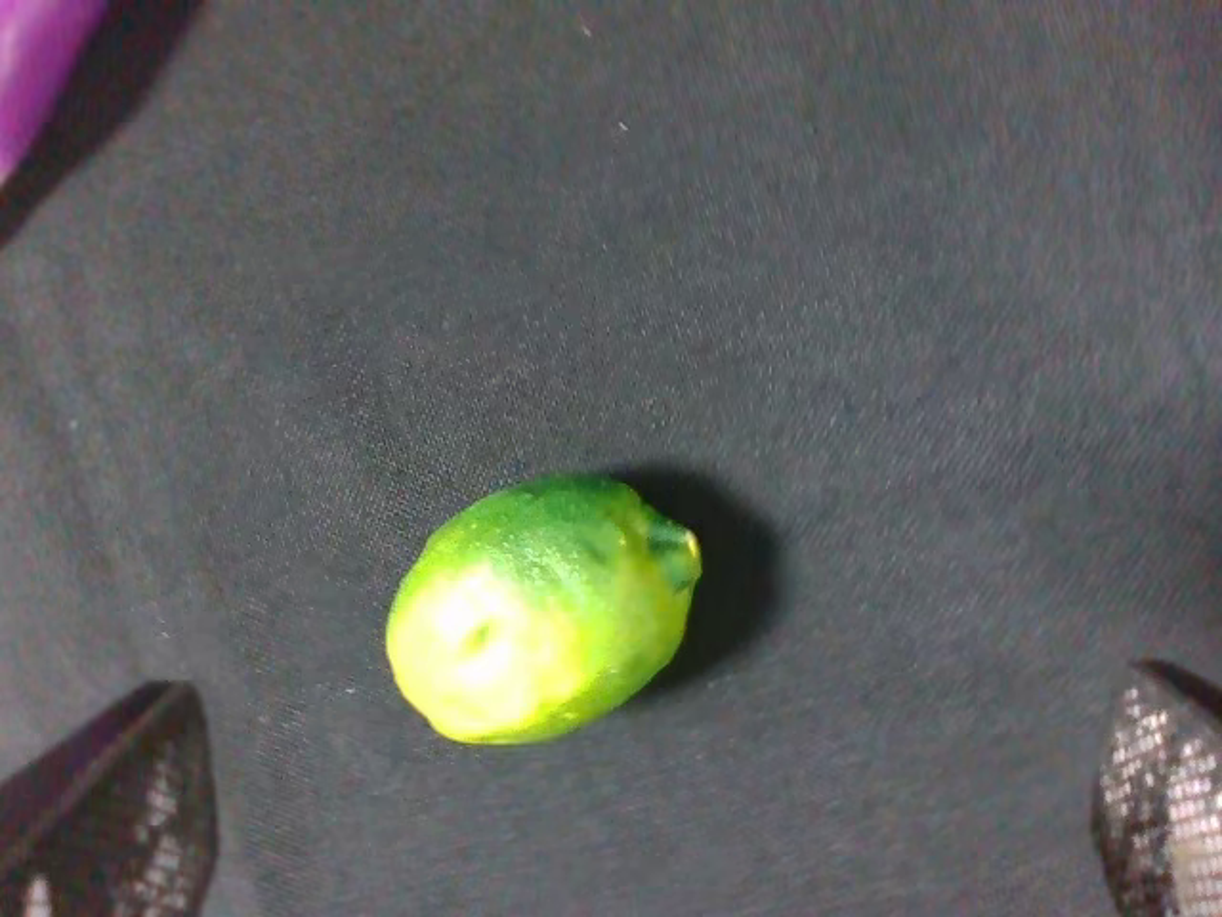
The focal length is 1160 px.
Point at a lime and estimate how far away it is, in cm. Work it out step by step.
Location: (541, 606)
Edge pixels: (396, 680), (693, 532)
Span in pixels = √((693 - 396)² + (680 - 532)²) = 332 px
True span ≈ 8.3 cm
Depth = focal length · true span / span in pixels = 1160 · 8.3 / 332 = 29.0 cm
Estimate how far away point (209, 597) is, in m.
0.354
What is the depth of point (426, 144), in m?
0.326
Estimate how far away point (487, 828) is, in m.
0.343
